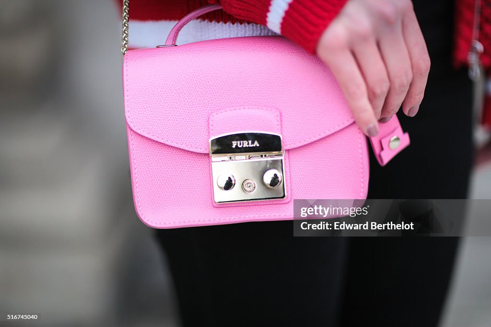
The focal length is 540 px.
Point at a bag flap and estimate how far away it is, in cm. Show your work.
Position in the image: (230, 83)
Endpoints: (124, 89), (341, 91)
Apparent size = sqrt((341 - 124)^2 + (91 - 89)^2) = 217 px
Real size: about 14.7 cm
Distance = focal length * real size / apparent size = 540 * 14.7 / 217 = 36.6 cm
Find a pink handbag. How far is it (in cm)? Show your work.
Position in the image: (240, 130)
Endpoints: (126, 120), (405, 146)
Apparent size = sqrt((405 - 126)^2 + (146 - 120)^2) = 280 px
Real size: about 19.1 cm
Distance = focal length * real size / apparent size = 540 * 19.1 / 280 = 36.8 cm
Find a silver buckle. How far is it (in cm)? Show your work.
Position in the image: (247, 167)
Endpoints: (211, 165), (283, 169)
Apparent size = sqrt((283 - 211)^2 + (169 - 165)^2) = 72 px
Real size: about 4.9 cm
Distance = focal length * real size / apparent size = 540 * 4.9 / 72 = 36.8 cm
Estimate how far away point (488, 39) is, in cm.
44.6
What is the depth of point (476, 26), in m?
0.435
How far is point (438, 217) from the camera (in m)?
0.450
